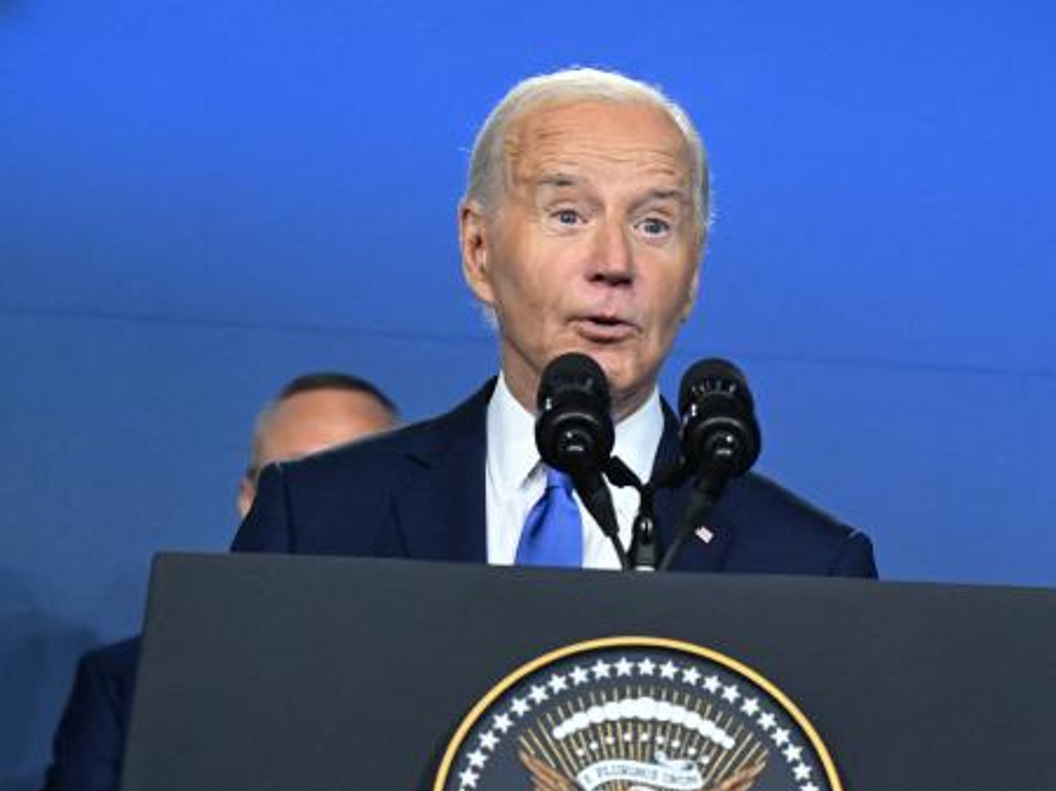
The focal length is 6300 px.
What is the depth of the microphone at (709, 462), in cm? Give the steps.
Opposite edges: (700, 359), (676, 559)
Real span across the line of sight ~ 16.5 cm
Span in pixels = sqrt((700 - 676)**2 + (559 - 359)**2) = 201 px
Distance from the camera = focal length * real span / span in pixels = 6300 * 16.5 / 201 = 517.2 cm
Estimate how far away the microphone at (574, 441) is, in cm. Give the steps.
Opposite edges: (590, 358), (603, 535)
Real span across the line of sight ~ 14.3 cm
Span in pixels = sqrt((603 - 590)**2 + (535 - 358)**2) = 177 px
Distance from the camera = focal length * real span / span in pixels = 6300 * 14.3 / 177 = 509.0 cm
